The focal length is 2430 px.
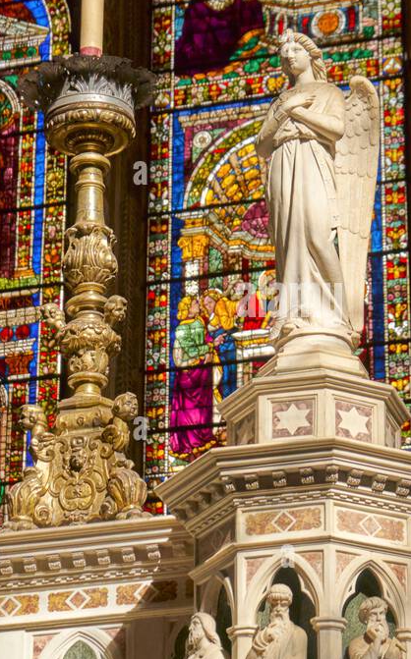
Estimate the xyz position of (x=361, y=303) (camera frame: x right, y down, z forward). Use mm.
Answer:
(581, -95, 9057)

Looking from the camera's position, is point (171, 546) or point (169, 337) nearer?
point (171, 546)

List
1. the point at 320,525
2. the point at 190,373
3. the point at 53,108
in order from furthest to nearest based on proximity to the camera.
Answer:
the point at 190,373, the point at 53,108, the point at 320,525

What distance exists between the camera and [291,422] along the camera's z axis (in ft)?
27.8

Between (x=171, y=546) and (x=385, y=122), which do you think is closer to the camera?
(x=171, y=546)

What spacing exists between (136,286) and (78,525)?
6060mm

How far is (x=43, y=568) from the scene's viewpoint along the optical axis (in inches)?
354

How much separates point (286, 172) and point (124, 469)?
4.24 ft

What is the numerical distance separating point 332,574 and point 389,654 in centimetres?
33

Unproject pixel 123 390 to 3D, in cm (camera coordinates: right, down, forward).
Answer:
(-48, 36, 1438)

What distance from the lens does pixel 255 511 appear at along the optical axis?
8.30m

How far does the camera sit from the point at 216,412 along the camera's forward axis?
1443 cm

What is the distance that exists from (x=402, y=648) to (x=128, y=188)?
740 cm

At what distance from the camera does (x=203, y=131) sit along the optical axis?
50.8 ft

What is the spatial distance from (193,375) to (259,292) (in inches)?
25.5

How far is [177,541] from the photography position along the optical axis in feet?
29.0

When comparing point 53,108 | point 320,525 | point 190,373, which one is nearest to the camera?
point 320,525

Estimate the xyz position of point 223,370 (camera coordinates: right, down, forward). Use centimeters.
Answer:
(11, 25, 1458)

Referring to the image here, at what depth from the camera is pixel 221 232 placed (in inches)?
595

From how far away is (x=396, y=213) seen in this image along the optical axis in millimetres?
14600

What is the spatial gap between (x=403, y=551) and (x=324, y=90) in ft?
6.31

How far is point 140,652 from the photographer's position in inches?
344
